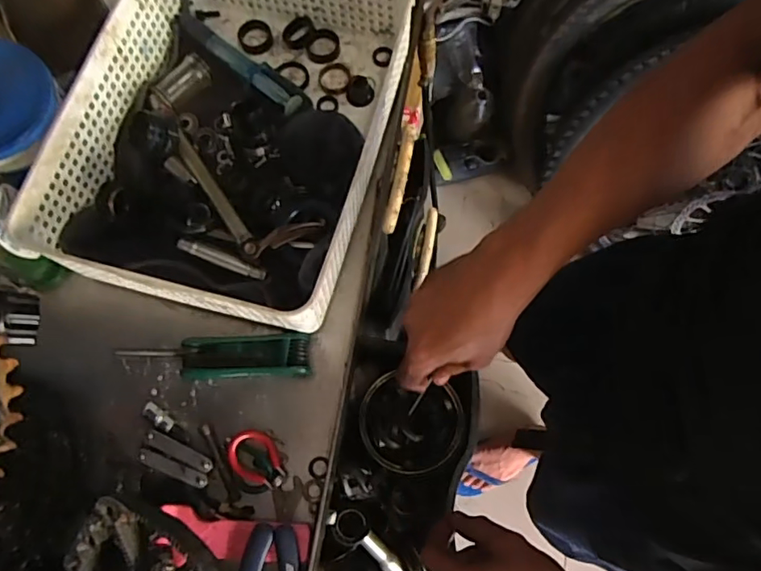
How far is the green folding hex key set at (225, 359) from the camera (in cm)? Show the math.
Edges: (119, 358), (309, 350)
True size ≈ 16.1 cm
Size in the image = sqrt((309 - 119)^2 + (358 - 350)^2) = 190 px
Focal length ≈ 540 px
Depth = focal length * true size / size in the image = 540 * 16.1 / 190 = 45.8 cm
